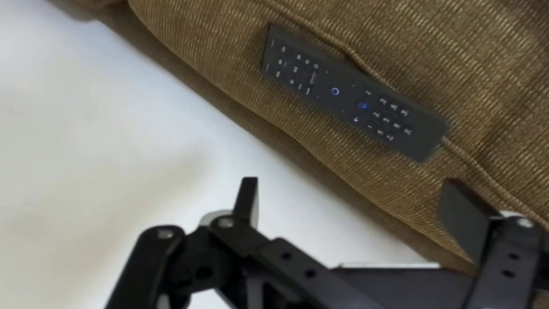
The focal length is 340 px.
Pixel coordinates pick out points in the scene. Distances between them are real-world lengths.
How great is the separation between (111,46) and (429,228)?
1.561ft

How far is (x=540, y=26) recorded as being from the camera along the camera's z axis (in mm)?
256

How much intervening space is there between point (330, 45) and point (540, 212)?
226 millimetres

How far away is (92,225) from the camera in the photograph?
0.449 m

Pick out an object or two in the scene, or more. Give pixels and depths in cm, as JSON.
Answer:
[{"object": "black remote", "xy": [355, 93], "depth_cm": 29.6}]

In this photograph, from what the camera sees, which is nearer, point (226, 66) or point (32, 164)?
point (226, 66)

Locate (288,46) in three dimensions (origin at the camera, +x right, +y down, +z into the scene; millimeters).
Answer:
(12, -96, 300)

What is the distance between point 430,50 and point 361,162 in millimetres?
129

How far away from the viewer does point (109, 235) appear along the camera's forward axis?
0.449 meters

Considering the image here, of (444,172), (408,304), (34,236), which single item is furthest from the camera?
(34,236)

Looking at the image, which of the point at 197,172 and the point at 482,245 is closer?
the point at 482,245

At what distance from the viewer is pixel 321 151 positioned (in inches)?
14.70

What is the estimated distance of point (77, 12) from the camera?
477 mm

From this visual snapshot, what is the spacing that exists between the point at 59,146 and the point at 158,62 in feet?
0.566

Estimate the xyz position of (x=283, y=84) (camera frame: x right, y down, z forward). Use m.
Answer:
(0.009, -0.067, 0.324)

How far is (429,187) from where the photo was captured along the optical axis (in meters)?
0.324

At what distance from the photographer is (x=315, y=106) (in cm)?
33.4

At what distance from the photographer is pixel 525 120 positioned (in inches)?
10.46
